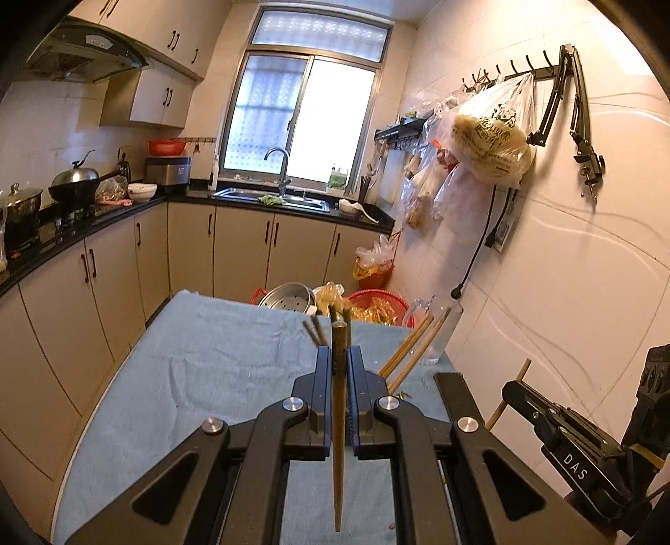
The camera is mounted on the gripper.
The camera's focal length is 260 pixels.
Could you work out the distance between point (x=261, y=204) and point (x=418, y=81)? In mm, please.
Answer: Somewhere around 1356 mm.
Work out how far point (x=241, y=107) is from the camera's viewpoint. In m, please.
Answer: The depth is 1.626 m.
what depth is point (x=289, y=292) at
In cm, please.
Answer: The depth is 99.7 cm.
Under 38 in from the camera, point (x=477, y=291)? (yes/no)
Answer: yes
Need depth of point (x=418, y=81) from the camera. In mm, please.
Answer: 1260 mm or so.
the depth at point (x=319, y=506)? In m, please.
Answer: Approximately 0.240 m.
